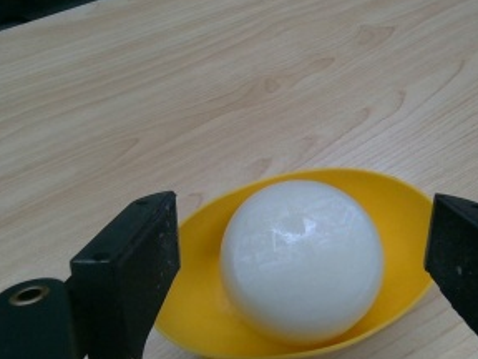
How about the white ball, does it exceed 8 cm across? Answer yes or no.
No.
